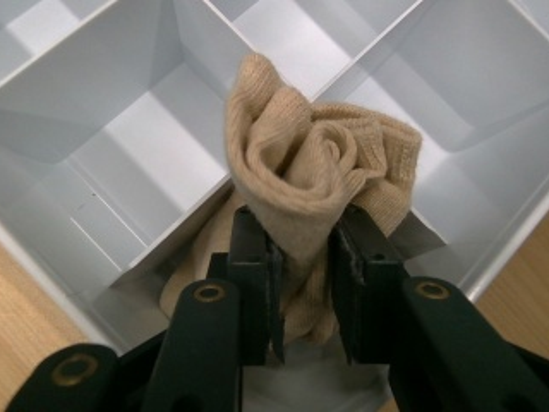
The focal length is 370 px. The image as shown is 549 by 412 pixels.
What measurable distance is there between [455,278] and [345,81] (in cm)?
7.7

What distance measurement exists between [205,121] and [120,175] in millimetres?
43

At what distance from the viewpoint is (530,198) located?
98 mm

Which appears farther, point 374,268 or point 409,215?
point 409,215

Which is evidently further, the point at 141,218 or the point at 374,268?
the point at 141,218

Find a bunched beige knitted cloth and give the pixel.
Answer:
(314,162)

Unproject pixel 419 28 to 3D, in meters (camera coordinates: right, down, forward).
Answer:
(0.062, -0.076, 0.160)

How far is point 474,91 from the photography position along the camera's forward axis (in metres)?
0.16

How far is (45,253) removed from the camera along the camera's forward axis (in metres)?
0.08

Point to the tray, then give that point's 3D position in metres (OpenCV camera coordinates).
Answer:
(115, 129), at (-0.068, -0.033, 0.157)

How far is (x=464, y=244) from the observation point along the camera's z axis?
106 millimetres

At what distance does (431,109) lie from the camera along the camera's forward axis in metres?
0.18

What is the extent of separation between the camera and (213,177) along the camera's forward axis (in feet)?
0.52

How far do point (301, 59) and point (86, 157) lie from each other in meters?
0.10

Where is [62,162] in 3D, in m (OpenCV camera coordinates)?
(-0.088, -0.018, 0.151)

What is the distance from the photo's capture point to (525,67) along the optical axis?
0.14 metres

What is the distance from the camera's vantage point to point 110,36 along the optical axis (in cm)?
11.8

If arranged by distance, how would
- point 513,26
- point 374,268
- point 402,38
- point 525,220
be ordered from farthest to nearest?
point 402,38, point 513,26, point 525,220, point 374,268

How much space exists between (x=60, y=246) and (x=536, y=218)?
11.8 cm
